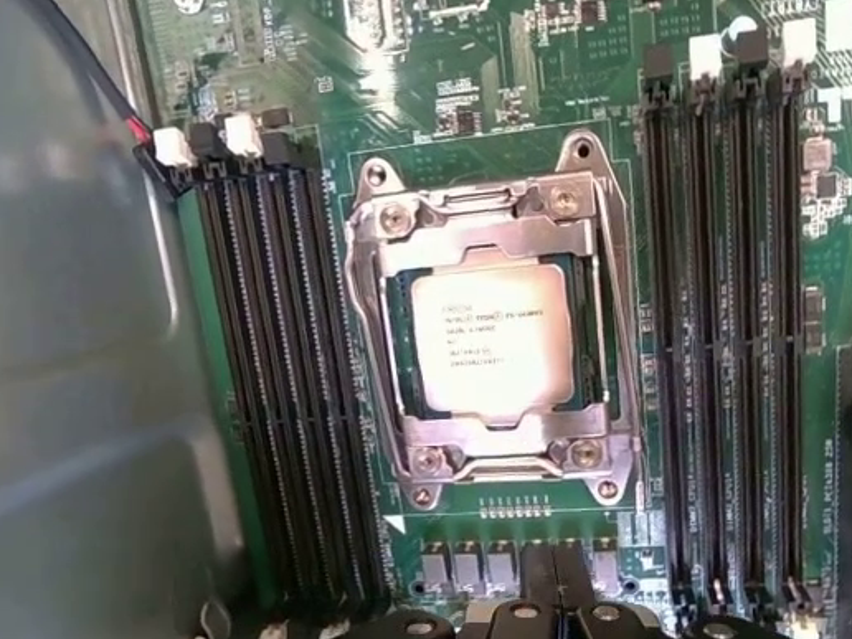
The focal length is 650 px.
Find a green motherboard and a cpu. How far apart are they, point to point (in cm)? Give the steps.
Green motherboard: at (468, 65), depth ≈ 17.0 cm
Cpu: at (491, 337), depth ≈ 17.8 cm
Offset in the image plane ≈ 7.2 cm
Depth offset = 17.8 − 17.0 = 0.8 cm
Distance = √(offset in the image plane² + depth offset²) = √(7.2² + 0.8²) = 7.2 cm
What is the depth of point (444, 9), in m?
0.168
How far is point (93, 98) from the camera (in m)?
0.166
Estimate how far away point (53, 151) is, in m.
0.153
